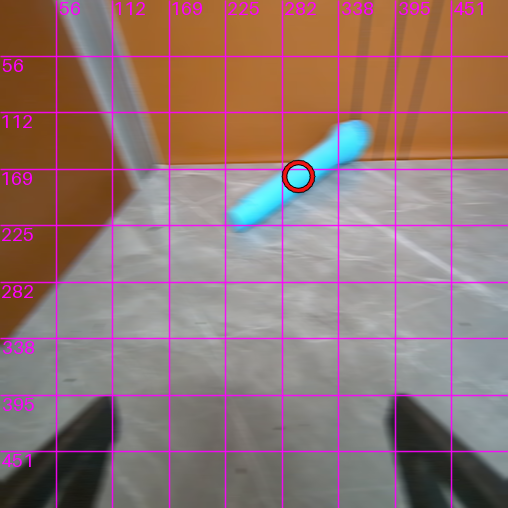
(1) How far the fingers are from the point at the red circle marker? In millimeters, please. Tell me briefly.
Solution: Around 279 millimetres, I'd say.
